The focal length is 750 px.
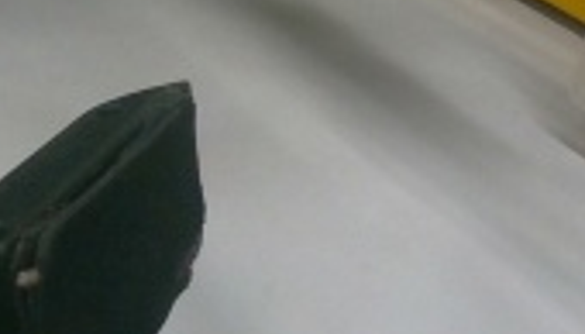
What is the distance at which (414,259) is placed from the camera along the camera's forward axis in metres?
0.22

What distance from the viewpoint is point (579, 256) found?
0.22 meters

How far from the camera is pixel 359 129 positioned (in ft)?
0.84

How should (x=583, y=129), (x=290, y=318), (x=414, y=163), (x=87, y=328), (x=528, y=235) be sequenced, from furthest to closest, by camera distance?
(x=583, y=129) > (x=414, y=163) > (x=528, y=235) > (x=290, y=318) > (x=87, y=328)

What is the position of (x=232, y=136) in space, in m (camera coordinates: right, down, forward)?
(-0.018, -0.010, 0.249)

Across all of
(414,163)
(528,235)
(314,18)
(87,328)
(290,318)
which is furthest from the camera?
(314,18)

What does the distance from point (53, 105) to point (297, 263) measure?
9.7cm

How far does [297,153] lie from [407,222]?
43mm

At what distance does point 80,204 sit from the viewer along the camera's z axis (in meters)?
0.07

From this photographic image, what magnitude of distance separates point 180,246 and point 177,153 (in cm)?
1.1

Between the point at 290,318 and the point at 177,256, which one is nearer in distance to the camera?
the point at 177,256

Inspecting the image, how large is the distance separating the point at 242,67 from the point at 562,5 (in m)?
0.14

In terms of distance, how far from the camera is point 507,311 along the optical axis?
205 mm

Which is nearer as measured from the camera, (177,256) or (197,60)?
(177,256)

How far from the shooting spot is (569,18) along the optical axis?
1.061 feet

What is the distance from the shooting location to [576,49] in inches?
12.00

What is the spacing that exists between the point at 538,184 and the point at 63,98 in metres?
0.16

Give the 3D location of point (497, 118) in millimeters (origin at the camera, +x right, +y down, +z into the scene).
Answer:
(75, -17, 266)

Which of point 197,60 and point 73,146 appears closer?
point 73,146

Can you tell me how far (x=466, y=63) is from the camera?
290 millimetres

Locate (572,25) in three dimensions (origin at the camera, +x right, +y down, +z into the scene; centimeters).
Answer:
(12.7, -6.3, 32.1)

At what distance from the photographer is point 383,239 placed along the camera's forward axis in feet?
0.72
